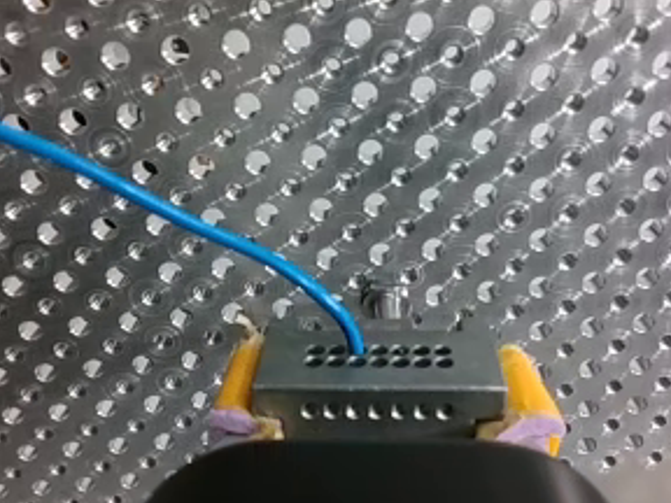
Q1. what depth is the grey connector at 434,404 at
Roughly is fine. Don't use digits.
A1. fourteen centimetres

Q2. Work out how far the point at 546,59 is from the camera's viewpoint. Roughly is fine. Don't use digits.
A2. twenty-three centimetres

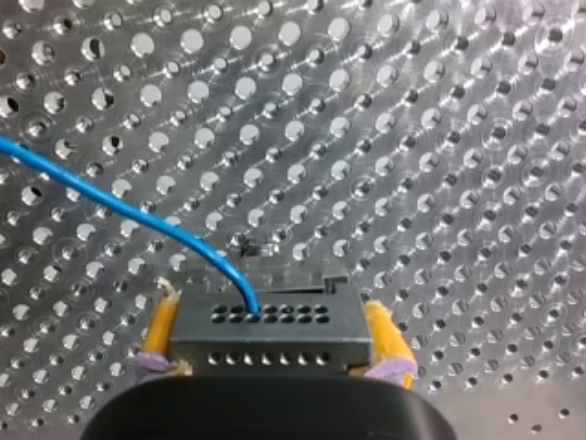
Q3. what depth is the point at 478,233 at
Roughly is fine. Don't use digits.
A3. twenty-seven centimetres

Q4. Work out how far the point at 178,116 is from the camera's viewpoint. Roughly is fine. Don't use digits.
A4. twenty-four centimetres

